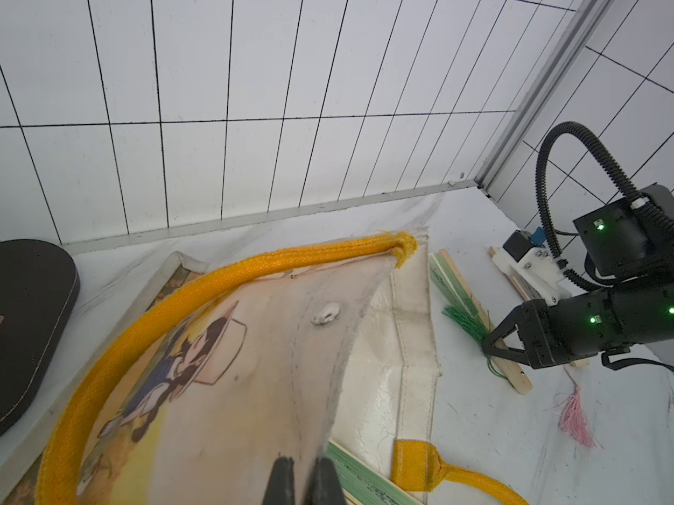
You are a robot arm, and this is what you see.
Report the depth value at the spot at pixel (413, 36). Answer in a sentence.

The spot at pixel (413, 36) has a depth from the camera of 505 millimetres.

How far does the spot at pixel (19, 200) sit from the spot at pixel (449, 414)? Answer in a sentence.

distance from the spot at pixel (449, 414) to the spot at pixel (19, 200) is roughly 517 millimetres

Farther one, the spot at pixel (449, 414) or the spot at pixel (497, 116)? Answer in a sentence.

Of the spot at pixel (449, 414) and the spot at pixel (497, 116), the one farther from the camera is the spot at pixel (497, 116).

The spot at pixel (489, 374) farther than the spot at pixel (19, 200) by? Answer in a sentence.

Behind the spot at pixel (19, 200), at a greater camera distance, sits the spot at pixel (489, 374), by 112 millimetres.

Hey, which is nearer the camera, the spot at pixel (142, 213) or the spot at pixel (107, 285)? Answer in a sentence.

Of the spot at pixel (142, 213) and the spot at pixel (107, 285), the lower depth value goes to the spot at pixel (107, 285).

Judging from the image, how far is the spot at pixel (489, 374) from the spot at pixel (142, 213)? Answer in a sentence.

Taking depth into account, the spot at pixel (489, 374) and the spot at pixel (142, 213) are 479 millimetres apart.

Measure how far the spot at pixel (413, 36) and the spot at pixel (497, 116) are from each other. Answer in a sentence.

The vector from the spot at pixel (413, 36) to the spot at pixel (497, 116) has a length of 303 millimetres.

